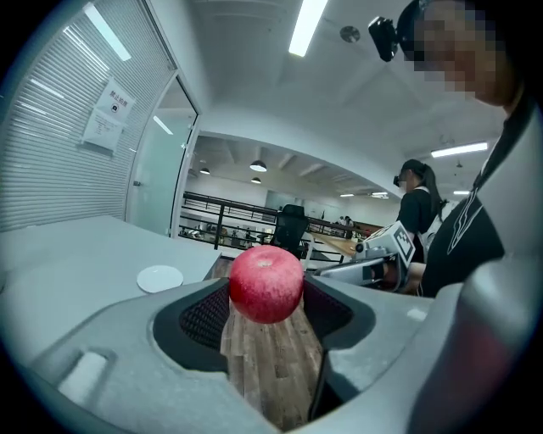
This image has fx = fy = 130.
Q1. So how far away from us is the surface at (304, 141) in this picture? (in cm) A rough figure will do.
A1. I'd say 219 cm.

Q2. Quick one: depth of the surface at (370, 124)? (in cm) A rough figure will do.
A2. Looks like 238 cm.

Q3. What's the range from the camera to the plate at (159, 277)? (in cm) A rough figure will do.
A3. Maybe 32 cm.

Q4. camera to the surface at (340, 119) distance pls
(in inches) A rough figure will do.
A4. It's about 90 in away.

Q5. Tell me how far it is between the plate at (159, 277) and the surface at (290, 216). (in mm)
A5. Looks like 1782 mm.

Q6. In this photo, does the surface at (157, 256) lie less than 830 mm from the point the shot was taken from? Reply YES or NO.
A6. YES

